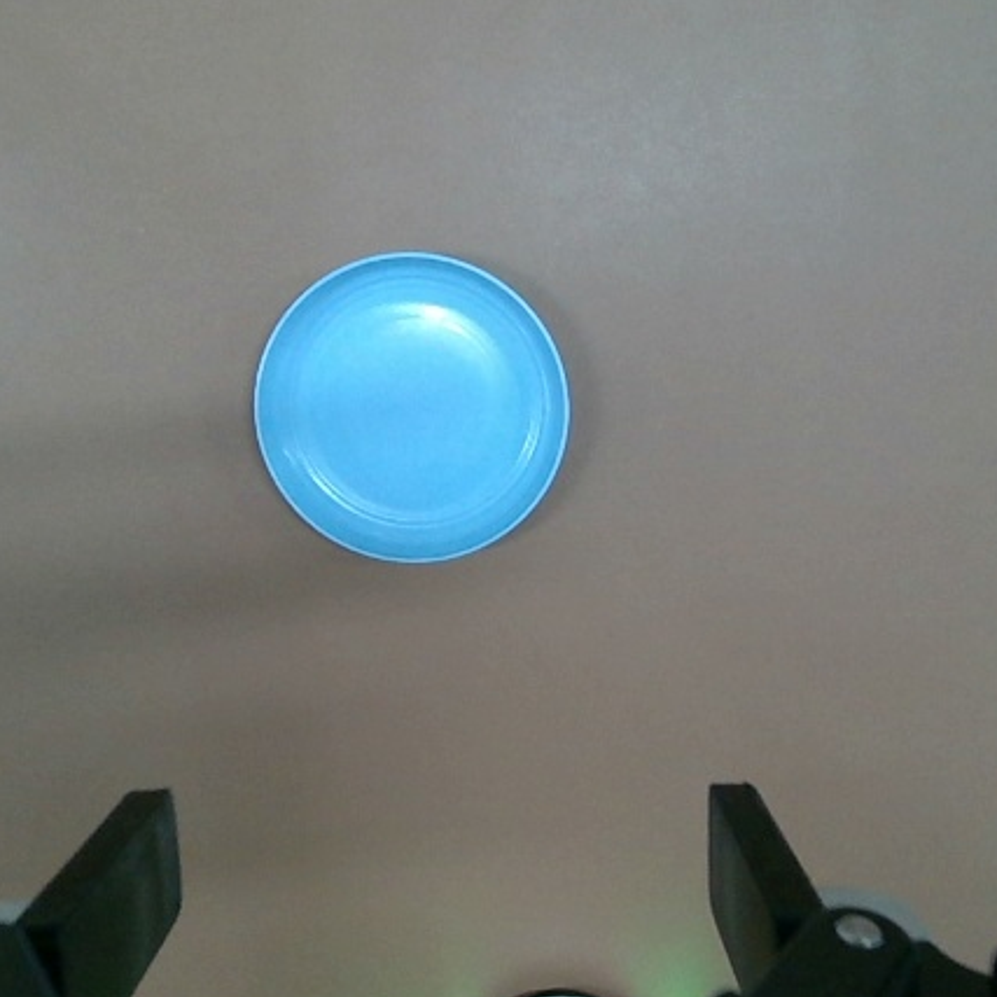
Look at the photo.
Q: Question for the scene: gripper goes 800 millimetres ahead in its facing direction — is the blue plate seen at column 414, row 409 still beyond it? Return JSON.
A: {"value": false}
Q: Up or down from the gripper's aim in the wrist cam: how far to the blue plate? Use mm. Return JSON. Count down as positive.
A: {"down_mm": -50}
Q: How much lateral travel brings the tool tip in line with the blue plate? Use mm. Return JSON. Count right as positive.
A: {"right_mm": -44}
